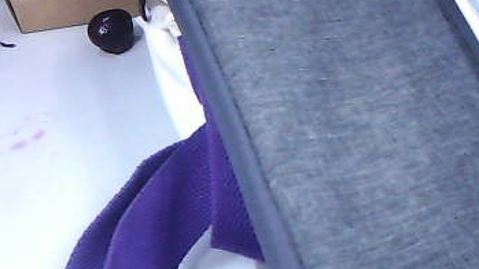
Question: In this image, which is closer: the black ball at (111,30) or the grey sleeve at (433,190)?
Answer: The grey sleeve, by the look of it.

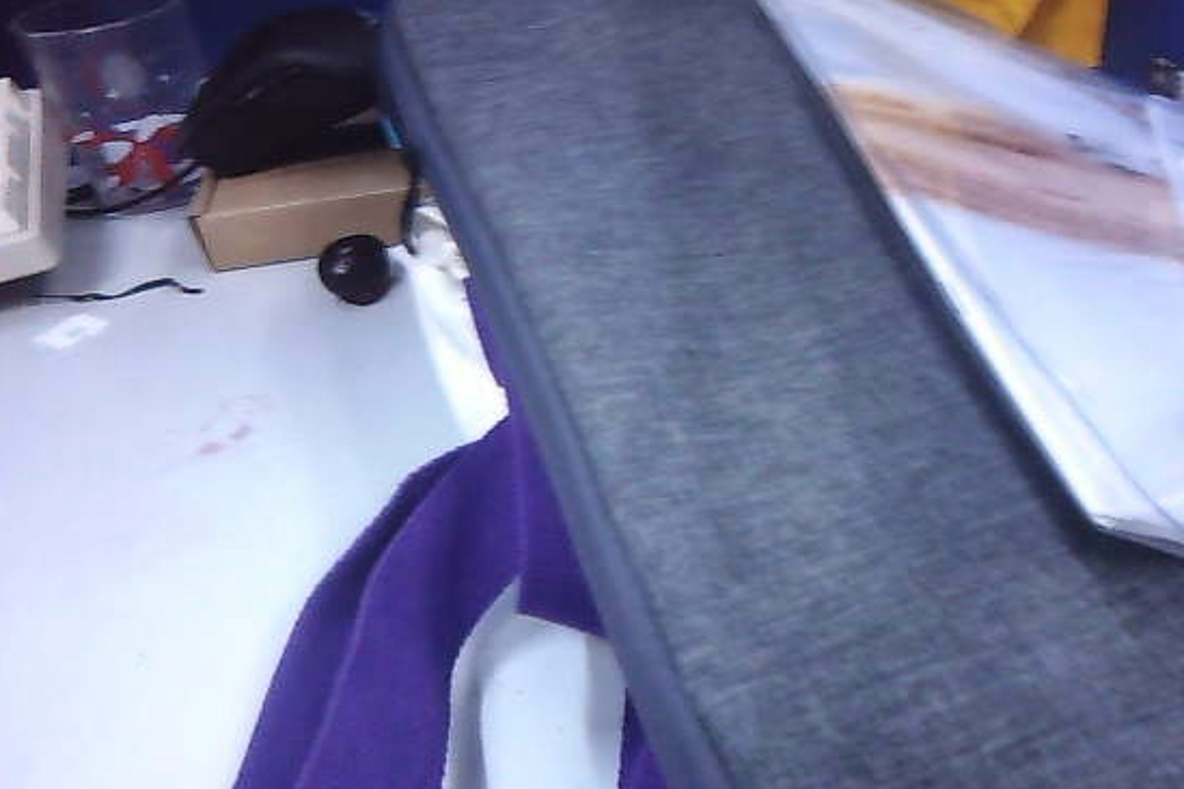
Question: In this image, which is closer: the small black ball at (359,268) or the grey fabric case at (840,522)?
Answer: The grey fabric case, by the look of it.

